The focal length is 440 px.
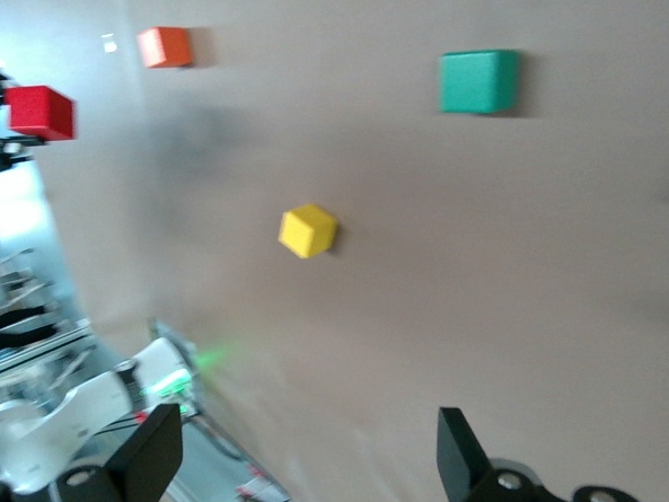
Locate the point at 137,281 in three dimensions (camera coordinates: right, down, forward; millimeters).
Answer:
(-508, 79, 1130)

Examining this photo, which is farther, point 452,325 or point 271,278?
point 271,278

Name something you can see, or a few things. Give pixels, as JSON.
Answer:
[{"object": "red block", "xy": [42, 112]}]

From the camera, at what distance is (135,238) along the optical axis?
3.442 feet

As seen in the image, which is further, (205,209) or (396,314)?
(205,209)

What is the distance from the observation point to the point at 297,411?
0.816 metres

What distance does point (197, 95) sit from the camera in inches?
27.94

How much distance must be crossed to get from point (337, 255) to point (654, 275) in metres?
0.367

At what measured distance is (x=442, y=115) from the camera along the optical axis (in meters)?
0.449

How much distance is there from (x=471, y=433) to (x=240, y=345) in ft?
2.614

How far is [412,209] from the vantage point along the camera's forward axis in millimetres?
509

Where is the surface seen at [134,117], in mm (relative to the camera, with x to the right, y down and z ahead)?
(-394, -263, 869)

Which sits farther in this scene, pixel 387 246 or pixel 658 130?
pixel 387 246

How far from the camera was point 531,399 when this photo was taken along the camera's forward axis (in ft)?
1.582

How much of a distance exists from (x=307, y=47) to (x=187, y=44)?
0.841 feet

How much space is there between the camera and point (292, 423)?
33.06 inches

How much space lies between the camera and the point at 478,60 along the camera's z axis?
14.12 inches

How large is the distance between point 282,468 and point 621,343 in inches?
29.79
